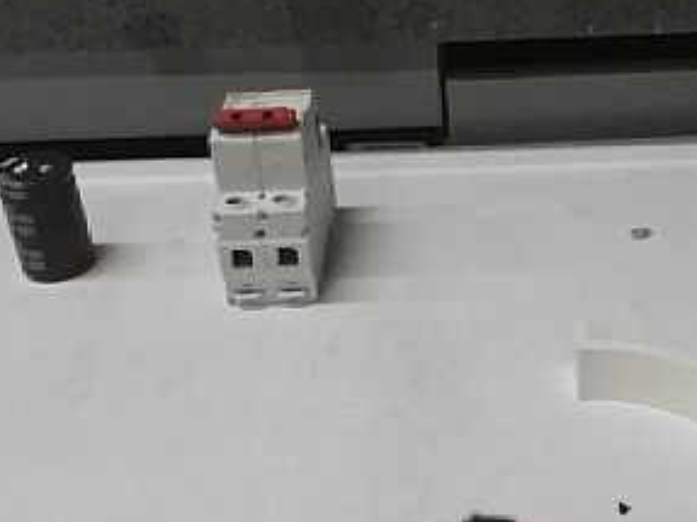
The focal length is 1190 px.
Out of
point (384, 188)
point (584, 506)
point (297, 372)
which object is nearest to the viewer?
point (584, 506)

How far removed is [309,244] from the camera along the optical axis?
457 mm

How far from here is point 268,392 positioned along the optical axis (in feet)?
1.392

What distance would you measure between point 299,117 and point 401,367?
10.2cm

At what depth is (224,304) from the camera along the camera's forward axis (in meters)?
0.475

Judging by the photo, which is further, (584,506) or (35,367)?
(35,367)

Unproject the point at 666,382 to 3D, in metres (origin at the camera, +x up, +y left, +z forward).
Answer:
(-0.040, -0.104, 0.385)

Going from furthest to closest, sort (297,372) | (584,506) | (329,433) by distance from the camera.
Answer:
(297,372) > (329,433) > (584,506)

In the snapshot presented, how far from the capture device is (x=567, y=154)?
1.834 feet

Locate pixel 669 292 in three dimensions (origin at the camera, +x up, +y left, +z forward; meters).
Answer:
(-0.012, -0.123, 0.451)

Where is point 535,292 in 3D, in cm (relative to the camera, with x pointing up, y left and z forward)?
(-1.2, -7.3, 46.1)

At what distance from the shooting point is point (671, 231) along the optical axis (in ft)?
1.605

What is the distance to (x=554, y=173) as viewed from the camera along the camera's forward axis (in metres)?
0.543

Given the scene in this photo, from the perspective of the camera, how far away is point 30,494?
390 millimetres

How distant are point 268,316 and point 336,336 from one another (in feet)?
0.103

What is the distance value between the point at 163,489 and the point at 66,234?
14.8cm

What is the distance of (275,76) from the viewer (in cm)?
57.3

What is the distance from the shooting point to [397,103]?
579mm

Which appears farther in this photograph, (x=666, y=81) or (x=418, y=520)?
(x=666, y=81)

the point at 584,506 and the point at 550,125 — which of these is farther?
the point at 550,125

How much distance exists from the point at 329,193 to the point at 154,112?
12.8 cm

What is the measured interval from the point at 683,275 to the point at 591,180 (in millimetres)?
88

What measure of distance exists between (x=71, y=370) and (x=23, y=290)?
0.066m
